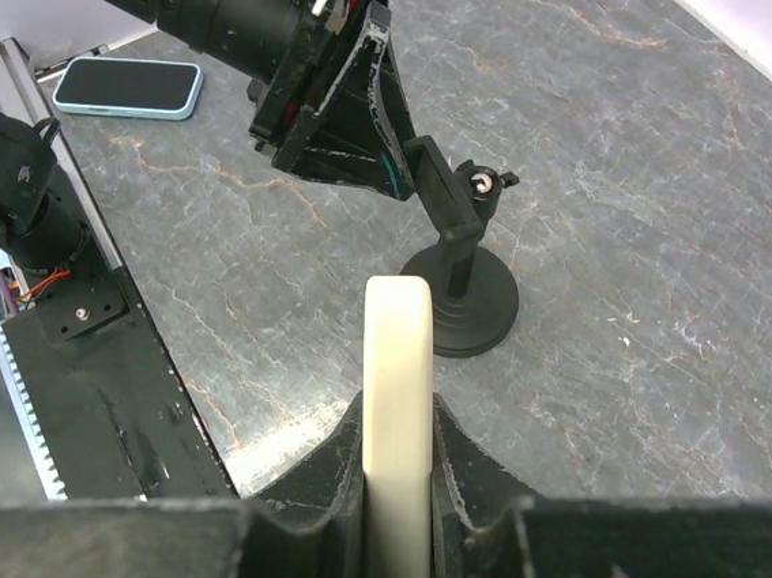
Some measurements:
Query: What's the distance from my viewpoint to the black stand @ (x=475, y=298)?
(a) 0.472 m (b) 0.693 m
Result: (a)
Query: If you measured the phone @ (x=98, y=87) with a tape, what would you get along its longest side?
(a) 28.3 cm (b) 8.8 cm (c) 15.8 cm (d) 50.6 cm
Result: (c)
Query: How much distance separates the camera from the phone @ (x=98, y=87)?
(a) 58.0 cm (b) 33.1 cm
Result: (a)
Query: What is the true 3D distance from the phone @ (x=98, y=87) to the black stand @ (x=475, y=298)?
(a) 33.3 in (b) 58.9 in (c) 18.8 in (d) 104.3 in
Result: (c)
